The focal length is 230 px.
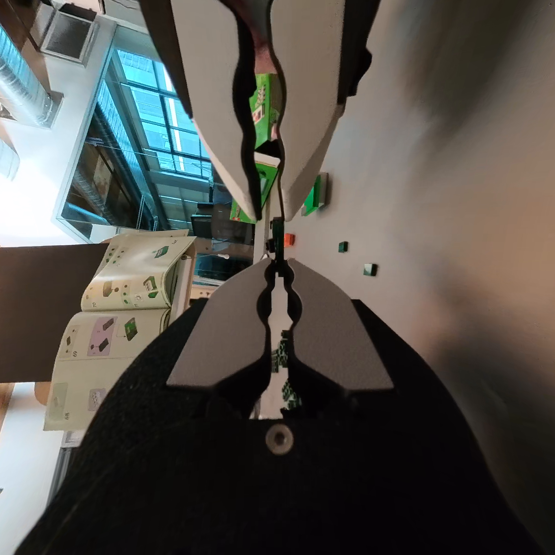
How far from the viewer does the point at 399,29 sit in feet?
0.49

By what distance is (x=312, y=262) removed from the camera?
0.25 metres

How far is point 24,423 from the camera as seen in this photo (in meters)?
2.90

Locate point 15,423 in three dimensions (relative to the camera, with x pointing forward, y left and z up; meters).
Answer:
(2.878, 3.235, -1.802)

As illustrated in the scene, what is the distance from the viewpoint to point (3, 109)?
245.6cm

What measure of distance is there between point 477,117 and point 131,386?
0.16 metres

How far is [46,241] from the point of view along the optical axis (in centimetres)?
271.9

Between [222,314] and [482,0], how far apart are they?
0.17 metres

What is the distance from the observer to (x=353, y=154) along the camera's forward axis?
191 millimetres

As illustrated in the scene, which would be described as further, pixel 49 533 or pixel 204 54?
pixel 204 54

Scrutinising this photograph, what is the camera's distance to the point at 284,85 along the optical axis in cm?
9.5

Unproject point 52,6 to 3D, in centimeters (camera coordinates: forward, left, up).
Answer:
(289.9, 280.5, 337.4)

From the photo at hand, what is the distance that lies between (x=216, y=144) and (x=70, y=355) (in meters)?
0.47

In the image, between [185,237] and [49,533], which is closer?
[49,533]

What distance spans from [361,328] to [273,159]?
40.1 cm

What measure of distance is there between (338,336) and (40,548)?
0.08 metres

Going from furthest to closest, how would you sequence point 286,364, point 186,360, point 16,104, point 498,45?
point 16,104, point 286,364, point 498,45, point 186,360

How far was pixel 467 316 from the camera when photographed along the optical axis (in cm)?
9.2

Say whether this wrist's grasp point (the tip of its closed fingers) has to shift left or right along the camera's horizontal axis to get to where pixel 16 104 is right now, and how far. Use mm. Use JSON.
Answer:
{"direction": "left", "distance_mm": 2535}

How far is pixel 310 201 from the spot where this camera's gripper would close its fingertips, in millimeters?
112

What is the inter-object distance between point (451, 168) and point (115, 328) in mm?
491

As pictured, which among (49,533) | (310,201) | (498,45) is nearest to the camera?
(49,533)

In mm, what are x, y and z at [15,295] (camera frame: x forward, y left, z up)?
(466, 525, -36)

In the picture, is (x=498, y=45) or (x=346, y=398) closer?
(x=346, y=398)

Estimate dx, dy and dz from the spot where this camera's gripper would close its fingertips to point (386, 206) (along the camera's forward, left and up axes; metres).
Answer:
(0.001, -0.068, 0.035)

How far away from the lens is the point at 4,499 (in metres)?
2.68

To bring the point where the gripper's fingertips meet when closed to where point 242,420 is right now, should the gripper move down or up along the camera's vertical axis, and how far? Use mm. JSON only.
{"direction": "down", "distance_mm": 41}
